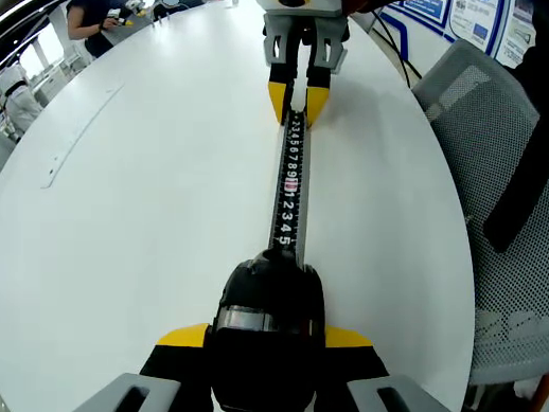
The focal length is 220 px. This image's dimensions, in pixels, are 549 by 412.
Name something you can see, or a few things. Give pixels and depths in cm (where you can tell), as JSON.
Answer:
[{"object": "black tape measure case", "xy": [269, 328]}, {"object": "blade", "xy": [290, 184], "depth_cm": 20.2}, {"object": "grey mesh chair", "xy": [548, 253]}]

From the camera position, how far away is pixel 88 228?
0.193 metres

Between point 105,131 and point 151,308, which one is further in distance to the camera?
point 105,131

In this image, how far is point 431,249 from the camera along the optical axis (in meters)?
0.177

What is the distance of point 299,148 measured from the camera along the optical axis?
222 millimetres

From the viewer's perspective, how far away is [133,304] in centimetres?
15.3

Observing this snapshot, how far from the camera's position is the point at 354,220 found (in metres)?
0.193

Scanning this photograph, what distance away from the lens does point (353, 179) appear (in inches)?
8.46

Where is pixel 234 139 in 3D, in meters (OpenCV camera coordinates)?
(-0.045, -0.076, 0.244)

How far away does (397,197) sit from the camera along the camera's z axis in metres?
0.205

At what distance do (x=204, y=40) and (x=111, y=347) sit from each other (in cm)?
68.0

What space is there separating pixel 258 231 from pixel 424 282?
0.160 m

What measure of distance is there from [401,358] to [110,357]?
10.01 inches

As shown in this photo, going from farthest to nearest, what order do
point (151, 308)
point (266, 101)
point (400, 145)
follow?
point (266, 101), point (400, 145), point (151, 308)

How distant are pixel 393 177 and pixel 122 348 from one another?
31.4 cm

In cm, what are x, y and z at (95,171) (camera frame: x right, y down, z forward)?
(-24.8, -5.6, 23.8)

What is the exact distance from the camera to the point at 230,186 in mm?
211

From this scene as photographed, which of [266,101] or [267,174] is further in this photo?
[266,101]
